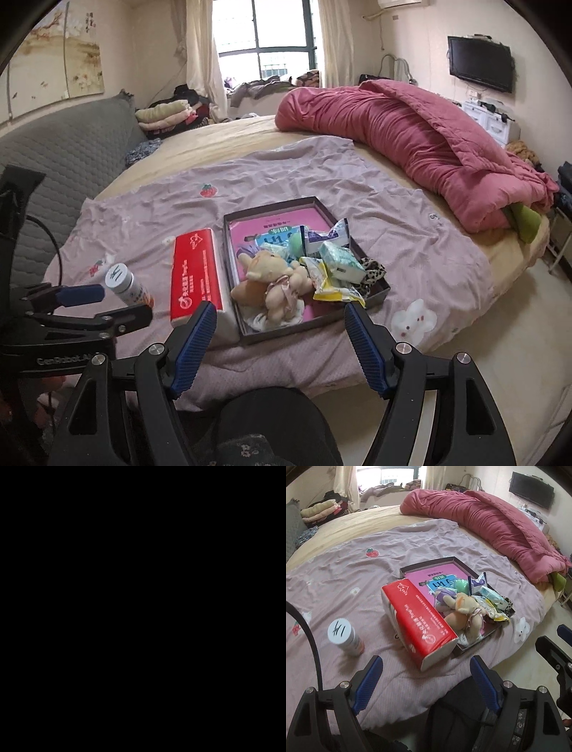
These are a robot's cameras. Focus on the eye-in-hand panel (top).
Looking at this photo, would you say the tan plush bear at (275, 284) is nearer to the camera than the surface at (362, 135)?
Yes.
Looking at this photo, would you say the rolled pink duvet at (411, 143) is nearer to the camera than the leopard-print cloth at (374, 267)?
No.
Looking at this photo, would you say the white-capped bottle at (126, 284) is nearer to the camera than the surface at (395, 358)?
No.
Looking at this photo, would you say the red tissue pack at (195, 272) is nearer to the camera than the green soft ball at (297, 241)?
Yes.
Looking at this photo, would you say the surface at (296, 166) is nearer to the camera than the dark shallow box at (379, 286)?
No.
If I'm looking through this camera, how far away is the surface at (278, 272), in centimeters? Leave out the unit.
28.8
